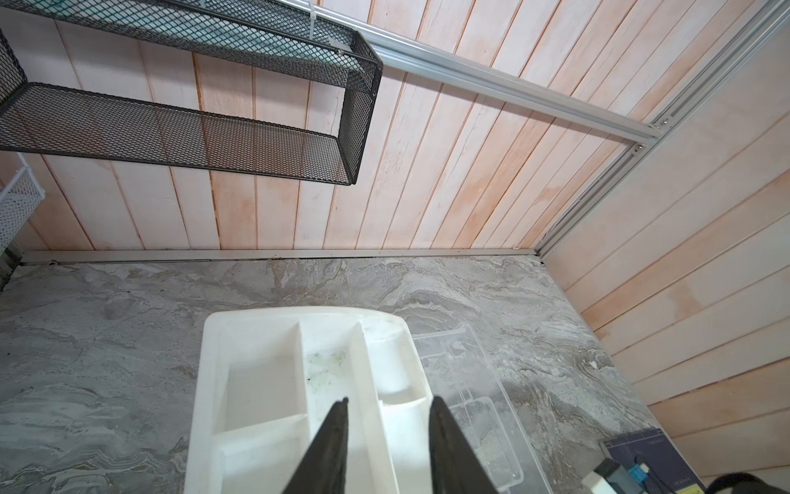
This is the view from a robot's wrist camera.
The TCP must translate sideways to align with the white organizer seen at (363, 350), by two centimetres to the left.
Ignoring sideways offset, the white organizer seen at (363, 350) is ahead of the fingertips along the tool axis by eleven centimetres.
